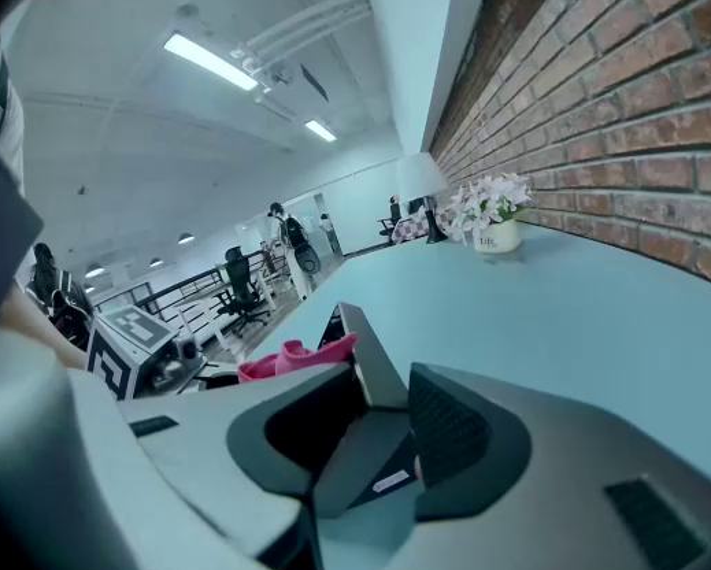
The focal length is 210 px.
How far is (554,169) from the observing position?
1.037ft

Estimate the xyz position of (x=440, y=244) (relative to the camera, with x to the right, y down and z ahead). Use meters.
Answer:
(0.322, -0.151, 0.726)

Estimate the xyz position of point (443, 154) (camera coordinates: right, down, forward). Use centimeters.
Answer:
(68.3, -104.1, 134.0)

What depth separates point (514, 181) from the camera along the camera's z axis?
0.35 m

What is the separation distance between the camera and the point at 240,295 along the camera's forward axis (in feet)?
10.31

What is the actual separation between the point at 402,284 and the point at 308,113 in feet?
10.69

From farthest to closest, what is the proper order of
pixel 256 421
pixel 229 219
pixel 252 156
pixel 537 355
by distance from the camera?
pixel 229 219, pixel 252 156, pixel 537 355, pixel 256 421

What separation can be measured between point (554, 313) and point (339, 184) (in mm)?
4876

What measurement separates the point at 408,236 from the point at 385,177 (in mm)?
2801

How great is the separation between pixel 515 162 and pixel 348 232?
4473 mm

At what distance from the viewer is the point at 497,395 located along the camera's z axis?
6.3 cm

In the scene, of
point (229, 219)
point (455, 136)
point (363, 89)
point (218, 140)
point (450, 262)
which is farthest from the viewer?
point (229, 219)

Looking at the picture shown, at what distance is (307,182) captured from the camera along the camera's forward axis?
14.898 feet

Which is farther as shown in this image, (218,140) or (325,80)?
(218,140)

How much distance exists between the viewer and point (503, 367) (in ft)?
0.59

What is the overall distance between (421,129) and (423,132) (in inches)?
2.38

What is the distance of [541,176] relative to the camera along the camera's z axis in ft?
1.23

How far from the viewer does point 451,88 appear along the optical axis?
613mm

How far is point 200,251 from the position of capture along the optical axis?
13.815ft

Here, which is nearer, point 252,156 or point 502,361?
point 502,361

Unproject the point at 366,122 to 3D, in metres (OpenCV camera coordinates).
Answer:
(0.144, -3.449, 3.596)

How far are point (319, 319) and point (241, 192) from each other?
18.217 ft

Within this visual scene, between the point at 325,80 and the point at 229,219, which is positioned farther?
the point at 229,219
